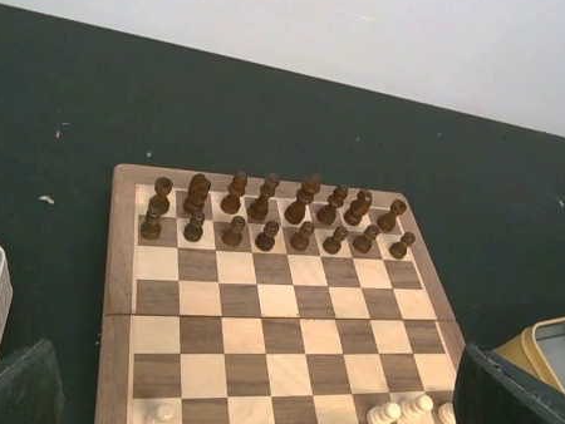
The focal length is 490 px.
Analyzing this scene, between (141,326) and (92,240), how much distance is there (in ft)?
0.32

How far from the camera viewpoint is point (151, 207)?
0.39 meters

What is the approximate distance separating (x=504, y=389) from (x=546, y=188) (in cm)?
65.4

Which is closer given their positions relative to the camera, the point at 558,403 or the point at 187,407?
the point at 558,403

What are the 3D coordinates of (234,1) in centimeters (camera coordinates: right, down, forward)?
(-5.9, -25.4, 58.8)

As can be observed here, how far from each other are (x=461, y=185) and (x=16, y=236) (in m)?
0.48

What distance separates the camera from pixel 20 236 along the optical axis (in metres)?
0.37

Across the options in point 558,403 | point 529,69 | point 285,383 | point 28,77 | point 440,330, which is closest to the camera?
point 558,403

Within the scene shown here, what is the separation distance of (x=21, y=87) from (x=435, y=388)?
0.46 metres

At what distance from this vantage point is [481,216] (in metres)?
0.57

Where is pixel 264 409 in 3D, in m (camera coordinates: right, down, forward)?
(-0.012, 0.131, 0.326)

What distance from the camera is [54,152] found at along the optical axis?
1.417 feet

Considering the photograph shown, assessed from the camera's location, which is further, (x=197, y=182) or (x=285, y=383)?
(x=197, y=182)

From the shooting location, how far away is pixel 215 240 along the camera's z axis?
1.306 ft

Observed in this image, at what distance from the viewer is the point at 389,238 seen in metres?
0.47

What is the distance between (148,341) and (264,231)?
0.411ft

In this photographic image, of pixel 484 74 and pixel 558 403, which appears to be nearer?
pixel 558 403

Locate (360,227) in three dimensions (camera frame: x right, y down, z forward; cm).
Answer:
(7.2, 1.4, 46.0)

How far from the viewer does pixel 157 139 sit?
1.587ft

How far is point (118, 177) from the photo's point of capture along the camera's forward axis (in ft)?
1.33

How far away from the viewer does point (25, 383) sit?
0.08 metres

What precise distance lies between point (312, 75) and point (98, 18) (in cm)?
28.7

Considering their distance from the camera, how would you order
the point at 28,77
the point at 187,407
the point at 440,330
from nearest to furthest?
the point at 187,407 → the point at 440,330 → the point at 28,77
